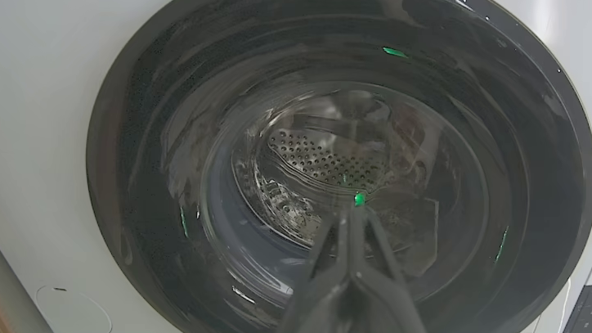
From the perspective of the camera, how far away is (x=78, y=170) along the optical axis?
1.570 ft

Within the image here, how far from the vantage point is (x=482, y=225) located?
40.4cm

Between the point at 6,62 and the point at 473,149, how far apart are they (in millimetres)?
466

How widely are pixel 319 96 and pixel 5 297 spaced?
510 mm

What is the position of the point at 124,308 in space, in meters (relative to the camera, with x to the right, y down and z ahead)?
(-0.228, 0.192, 0.565)

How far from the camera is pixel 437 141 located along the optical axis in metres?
0.388

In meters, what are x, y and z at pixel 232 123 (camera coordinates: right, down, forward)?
(-0.059, -0.041, 0.405)

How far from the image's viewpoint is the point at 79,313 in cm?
59.0

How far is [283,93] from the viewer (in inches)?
15.14

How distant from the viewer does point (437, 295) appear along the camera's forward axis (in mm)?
458

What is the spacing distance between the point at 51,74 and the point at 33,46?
0.095 feet

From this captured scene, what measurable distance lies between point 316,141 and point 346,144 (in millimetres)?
32

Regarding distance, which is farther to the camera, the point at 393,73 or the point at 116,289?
the point at 116,289

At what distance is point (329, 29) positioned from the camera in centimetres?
32.5

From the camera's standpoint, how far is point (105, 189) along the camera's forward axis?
16.89 inches

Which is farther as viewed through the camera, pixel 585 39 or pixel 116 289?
pixel 116 289

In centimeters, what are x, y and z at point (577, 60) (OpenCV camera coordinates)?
(24.0, -9.3, 31.5)

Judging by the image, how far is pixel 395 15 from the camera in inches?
12.08

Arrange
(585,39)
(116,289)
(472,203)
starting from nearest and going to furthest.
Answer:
(585,39) < (472,203) < (116,289)

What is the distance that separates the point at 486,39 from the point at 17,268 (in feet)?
2.070

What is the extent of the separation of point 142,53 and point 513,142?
1.091 feet

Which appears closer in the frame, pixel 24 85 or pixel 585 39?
pixel 585 39

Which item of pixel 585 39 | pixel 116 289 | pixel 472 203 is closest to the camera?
pixel 585 39
